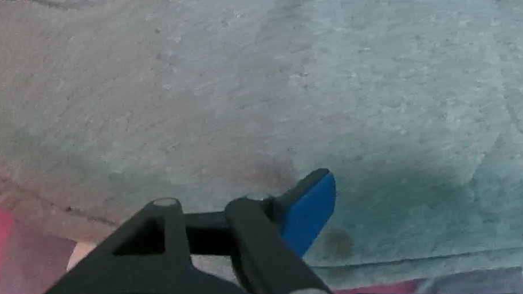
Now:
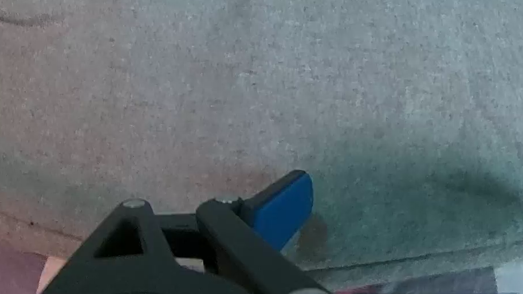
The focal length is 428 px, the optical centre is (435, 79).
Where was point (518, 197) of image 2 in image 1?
out of view
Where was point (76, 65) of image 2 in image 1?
[117, 52]
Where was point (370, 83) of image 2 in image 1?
[416, 92]
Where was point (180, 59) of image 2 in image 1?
[230, 56]
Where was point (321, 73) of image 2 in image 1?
[370, 79]
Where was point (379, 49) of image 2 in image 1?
[424, 61]
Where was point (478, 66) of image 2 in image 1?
[513, 83]
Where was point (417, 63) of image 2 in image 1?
[459, 76]
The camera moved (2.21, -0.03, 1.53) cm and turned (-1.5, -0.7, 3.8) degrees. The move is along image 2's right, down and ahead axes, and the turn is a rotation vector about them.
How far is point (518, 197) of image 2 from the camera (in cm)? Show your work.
Match in image 1: out of view, so can't triangulate
Depth ≈ 16.8 cm
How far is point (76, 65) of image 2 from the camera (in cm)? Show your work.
Match in image 1: (117, 52)
Lens distortion: too large to triangulate
Depth ≈ 16.0 cm
